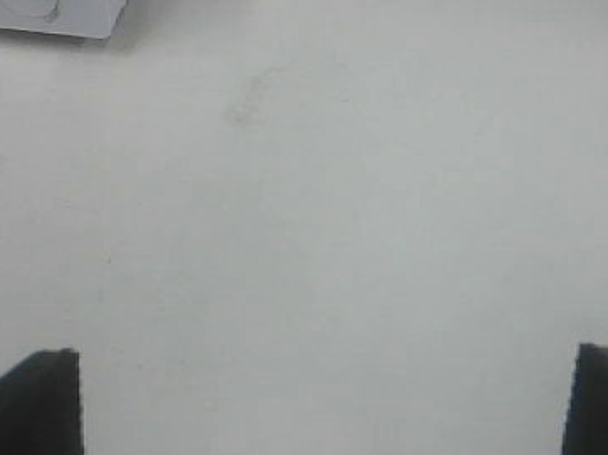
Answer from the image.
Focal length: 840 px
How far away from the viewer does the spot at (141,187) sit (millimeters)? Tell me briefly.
Roughly 443 millimetres.

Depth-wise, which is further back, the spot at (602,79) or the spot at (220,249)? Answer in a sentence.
The spot at (602,79) is deeper.

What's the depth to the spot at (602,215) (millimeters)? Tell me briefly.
Approximately 454 millimetres.

